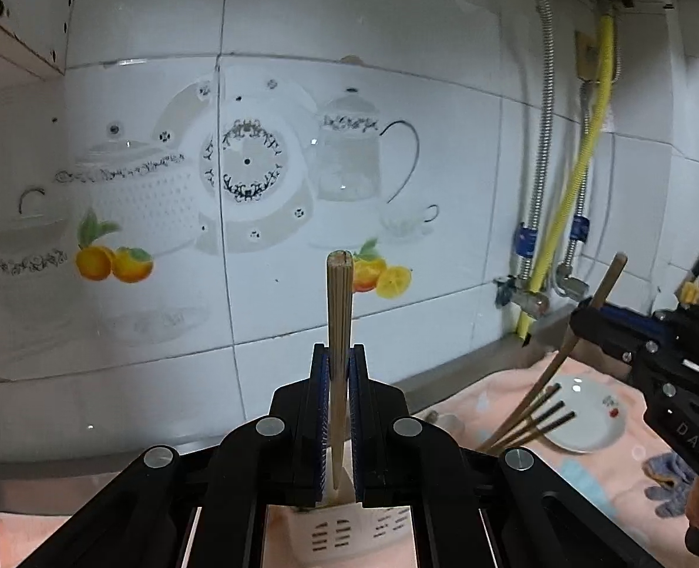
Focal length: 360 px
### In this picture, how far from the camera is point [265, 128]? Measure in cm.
26 centimetres

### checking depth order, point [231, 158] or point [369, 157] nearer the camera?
point [231, 158]

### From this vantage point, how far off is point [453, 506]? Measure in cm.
6 centimetres

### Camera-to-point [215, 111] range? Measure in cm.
24 centimetres

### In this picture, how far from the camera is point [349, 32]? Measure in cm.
26 centimetres

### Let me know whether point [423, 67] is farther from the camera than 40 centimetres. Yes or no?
no

